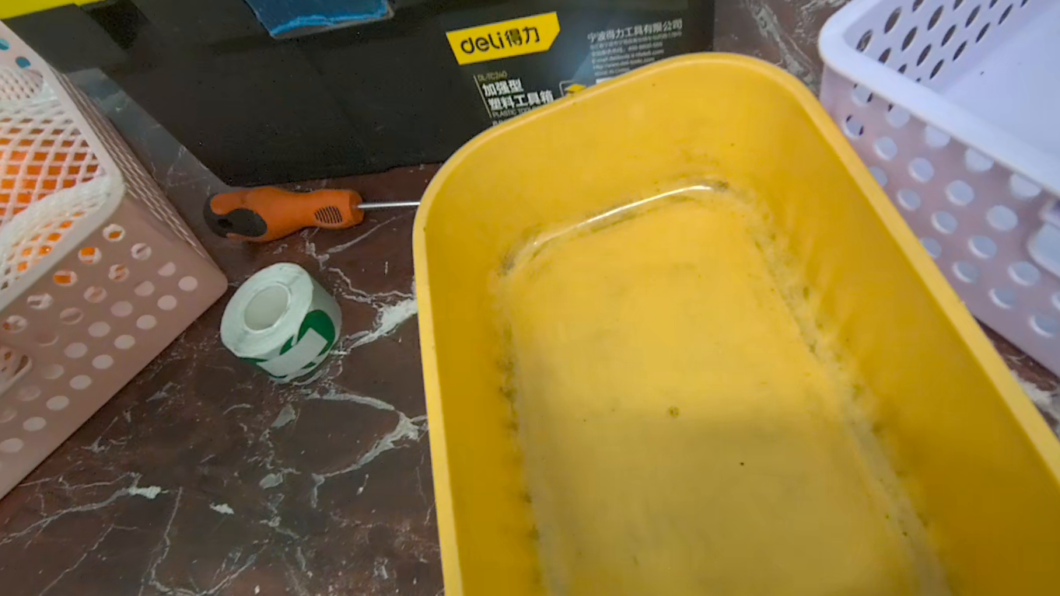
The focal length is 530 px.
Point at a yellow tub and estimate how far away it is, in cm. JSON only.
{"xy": [695, 423], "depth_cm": 21.8}
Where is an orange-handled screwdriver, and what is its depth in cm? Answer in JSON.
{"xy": [285, 214], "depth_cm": 31.6}
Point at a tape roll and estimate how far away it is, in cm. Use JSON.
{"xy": [278, 321], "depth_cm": 26.9}
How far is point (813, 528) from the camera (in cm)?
19.2
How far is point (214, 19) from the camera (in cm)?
24.0
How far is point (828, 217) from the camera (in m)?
0.199
